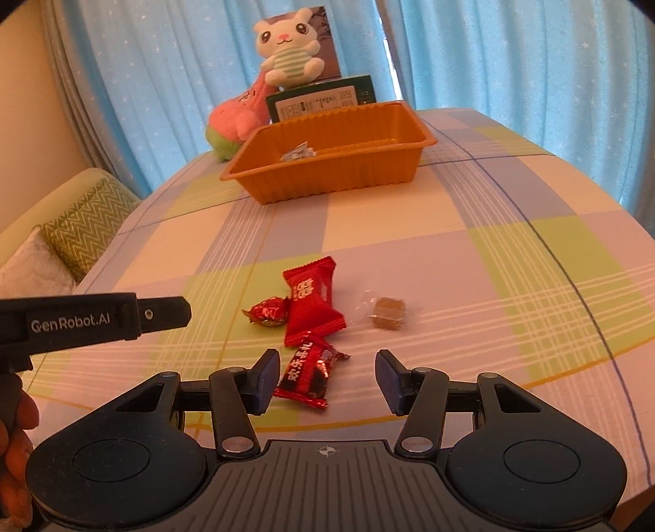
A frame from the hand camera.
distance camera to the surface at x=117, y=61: 826 millimeters
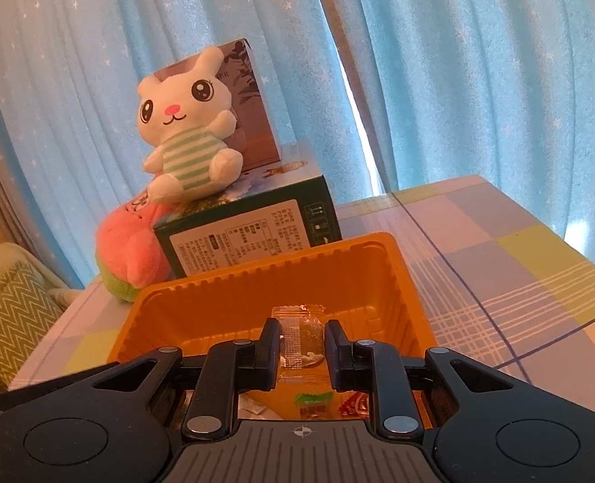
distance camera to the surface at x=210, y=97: 354 millimeters
